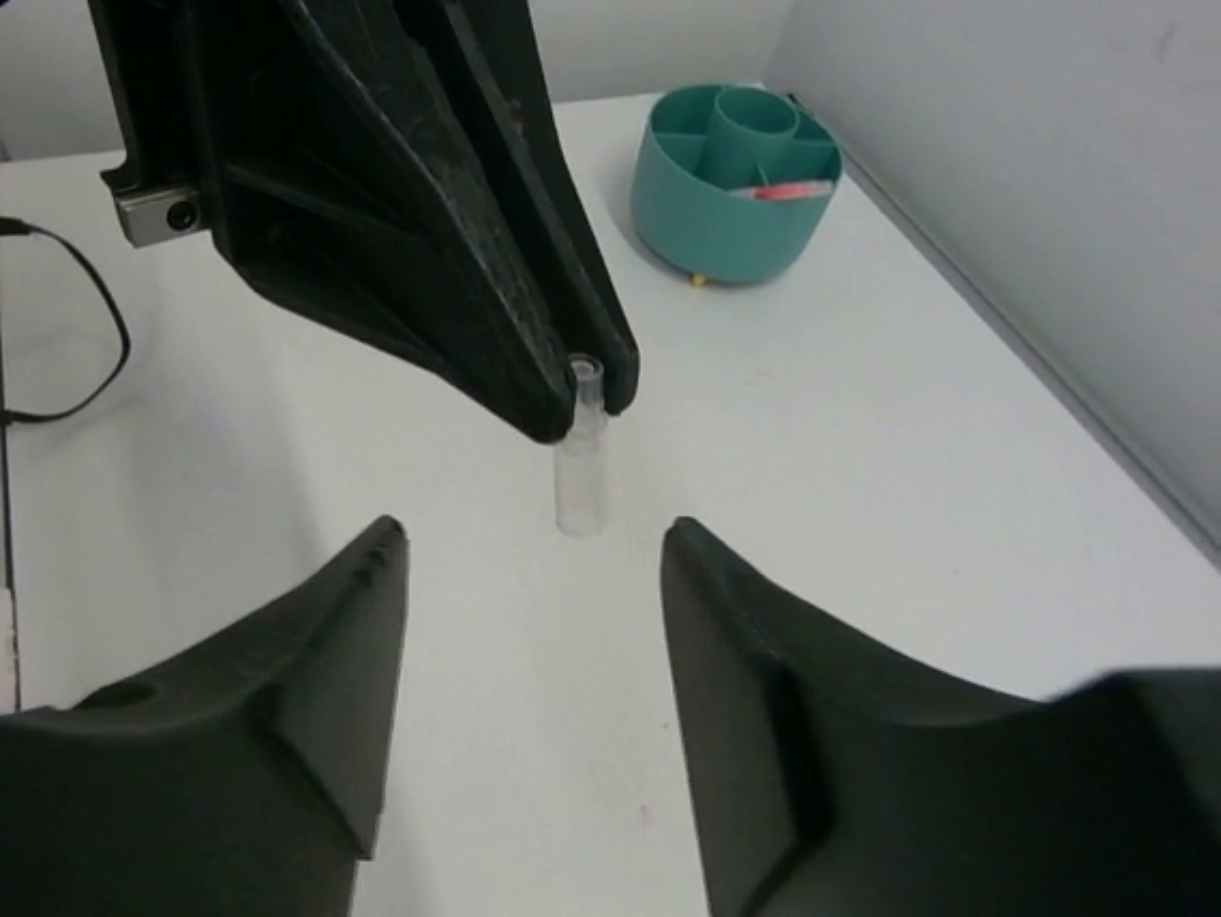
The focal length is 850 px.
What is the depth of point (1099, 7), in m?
0.62
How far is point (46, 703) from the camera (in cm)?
39.2
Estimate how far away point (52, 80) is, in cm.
67.5
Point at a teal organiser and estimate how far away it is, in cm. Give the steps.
Position in the image: (718, 140)
Opposite edges: (688, 271), (769, 92)
Apparent span = √((769 - 688)² + (271 - 92)²) = 196 px
Physical span ≈ 14.7 cm
Depth = focal length · physical span / apparent span = 850 · 14.7 / 196 = 63.8 cm
